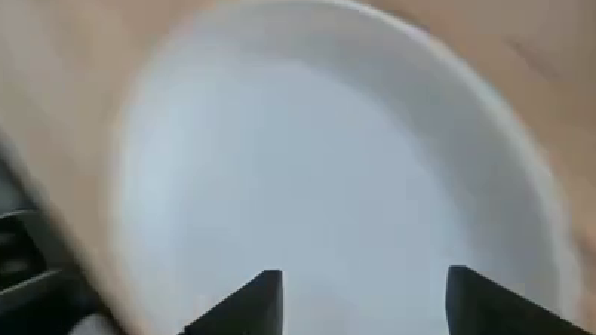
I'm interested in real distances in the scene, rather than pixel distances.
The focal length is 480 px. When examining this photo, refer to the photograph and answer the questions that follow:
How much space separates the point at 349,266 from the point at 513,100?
0.084 metres

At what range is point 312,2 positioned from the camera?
16.8 centimetres

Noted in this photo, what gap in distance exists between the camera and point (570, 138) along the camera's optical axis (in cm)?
13.1

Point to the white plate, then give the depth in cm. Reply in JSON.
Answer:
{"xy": [341, 221], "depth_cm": 18.0}

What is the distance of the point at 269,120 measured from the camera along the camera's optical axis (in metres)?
0.189

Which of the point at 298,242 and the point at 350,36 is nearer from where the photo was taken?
the point at 350,36

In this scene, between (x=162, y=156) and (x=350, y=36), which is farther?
(x=162, y=156)

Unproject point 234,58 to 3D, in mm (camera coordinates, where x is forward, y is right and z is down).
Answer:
(192, -24, -42)

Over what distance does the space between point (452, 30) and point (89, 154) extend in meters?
0.203

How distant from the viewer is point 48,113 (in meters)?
0.280

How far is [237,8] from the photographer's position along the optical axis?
0.610 ft

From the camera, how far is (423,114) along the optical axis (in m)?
0.154

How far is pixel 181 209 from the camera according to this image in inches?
9.02

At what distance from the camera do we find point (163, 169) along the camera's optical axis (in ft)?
0.753

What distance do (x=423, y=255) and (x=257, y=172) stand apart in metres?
0.075

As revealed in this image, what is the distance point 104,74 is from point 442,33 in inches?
6.66

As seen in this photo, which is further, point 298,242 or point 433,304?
point 298,242

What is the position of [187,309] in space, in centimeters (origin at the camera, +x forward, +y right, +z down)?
(24.1, -5.6, 7.2)
